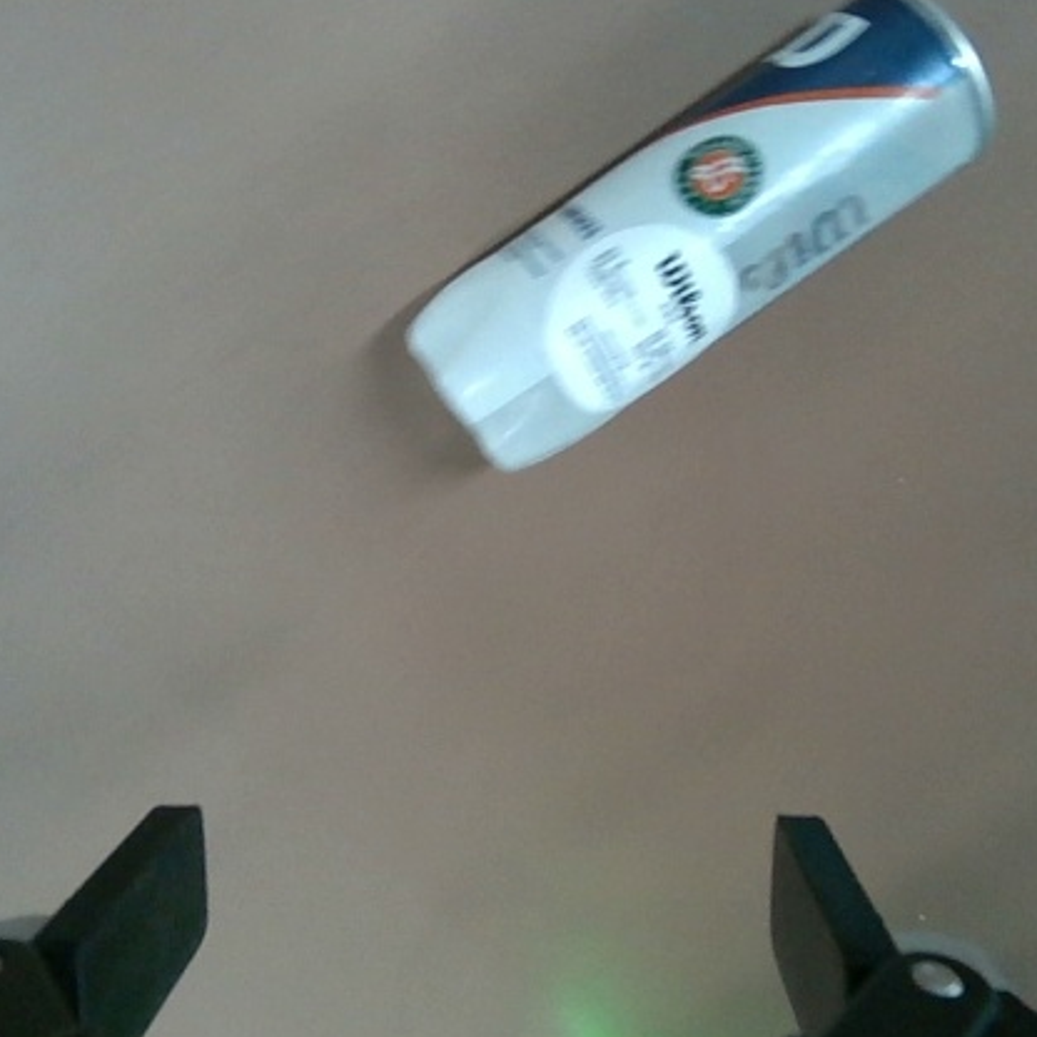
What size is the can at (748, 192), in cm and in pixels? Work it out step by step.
Real span ≈ 21.1 cm
Opposite edges: (448, 407), (963, 38)
Span in the image = √((963 - 448)² + (407 - 38)²) = 634 px
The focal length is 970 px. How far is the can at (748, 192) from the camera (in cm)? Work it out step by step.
Distance = focal length × real span / span in the image = 970 × 21.1 / 634 = 32.3 cm
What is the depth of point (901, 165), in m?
0.33
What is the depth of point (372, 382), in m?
0.39
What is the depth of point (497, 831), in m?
0.50
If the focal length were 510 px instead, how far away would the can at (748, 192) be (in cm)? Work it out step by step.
Distance = focal length × real span / span in the image = 510 × 21.1 / 634 = 17.0 cm
